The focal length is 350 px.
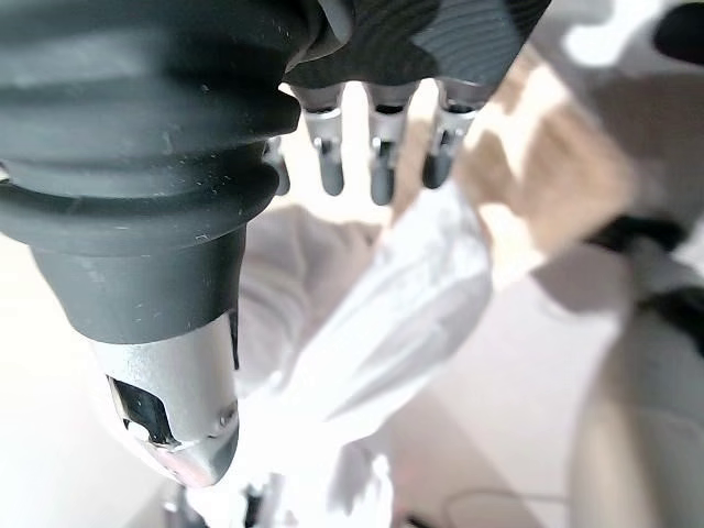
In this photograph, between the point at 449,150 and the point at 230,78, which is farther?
the point at 449,150

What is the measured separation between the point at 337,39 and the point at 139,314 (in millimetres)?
64

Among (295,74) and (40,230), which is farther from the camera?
(295,74)

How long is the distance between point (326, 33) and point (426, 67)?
0.143 ft

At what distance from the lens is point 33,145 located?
44mm

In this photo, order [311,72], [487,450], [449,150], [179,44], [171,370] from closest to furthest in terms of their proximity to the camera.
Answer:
[179,44] < [171,370] < [311,72] < [449,150] < [487,450]

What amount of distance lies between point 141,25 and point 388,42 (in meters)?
0.066

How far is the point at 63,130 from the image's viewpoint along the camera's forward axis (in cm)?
4.3

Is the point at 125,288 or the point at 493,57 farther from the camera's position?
the point at 493,57

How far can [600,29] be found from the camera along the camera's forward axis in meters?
0.412

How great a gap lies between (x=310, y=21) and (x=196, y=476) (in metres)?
0.102

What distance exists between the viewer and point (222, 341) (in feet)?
0.246

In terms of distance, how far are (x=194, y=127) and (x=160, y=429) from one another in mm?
64

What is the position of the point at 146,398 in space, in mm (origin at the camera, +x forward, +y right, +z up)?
(73, -39, -25)

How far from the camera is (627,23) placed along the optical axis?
0.402 metres

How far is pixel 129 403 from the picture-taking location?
73 mm

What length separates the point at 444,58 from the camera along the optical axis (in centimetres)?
9.3

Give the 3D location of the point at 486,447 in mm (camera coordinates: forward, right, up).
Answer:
(896, 389, -428)

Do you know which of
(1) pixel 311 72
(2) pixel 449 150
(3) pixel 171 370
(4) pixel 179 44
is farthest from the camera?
(2) pixel 449 150

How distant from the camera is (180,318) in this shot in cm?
6.5

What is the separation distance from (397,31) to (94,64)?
7.0cm

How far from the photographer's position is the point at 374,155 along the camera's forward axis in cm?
15.8

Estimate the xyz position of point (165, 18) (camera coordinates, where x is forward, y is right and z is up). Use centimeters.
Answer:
(4.1, -2.0, 3.1)
